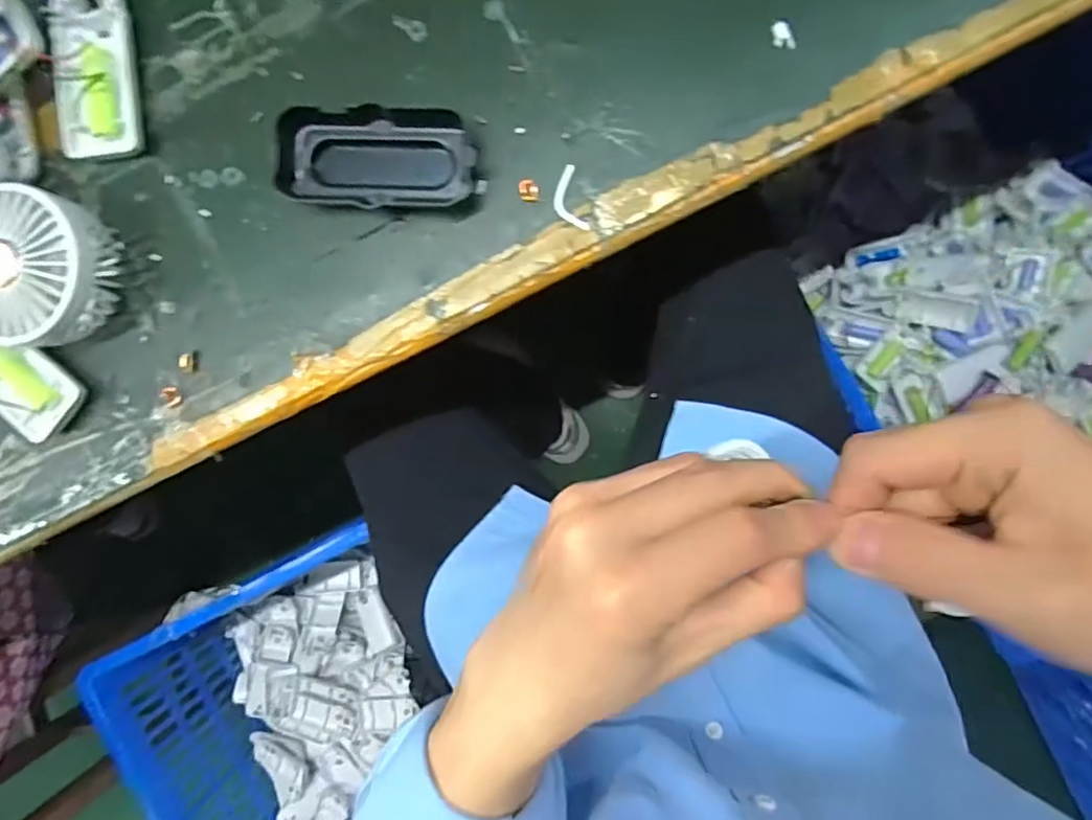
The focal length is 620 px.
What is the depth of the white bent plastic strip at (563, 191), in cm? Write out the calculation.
Edges: (567, 164), (585, 231)
True size: about 3.9 cm
Apparent size = sqrt((585 - 567)^2 + (231 - 164)^2) = 69 px
Depth = focal length * true size / apparent size = 620 * 3.9 / 69 = 35.0 cm
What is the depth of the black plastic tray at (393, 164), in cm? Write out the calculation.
Edges: (278, 157), (479, 157)
True size: about 11.2 cm
Apparent size = 479 - 278 = 201 px
Depth = focal length * true size / apparent size = 620 * 11.2 / 201 = 34.5 cm
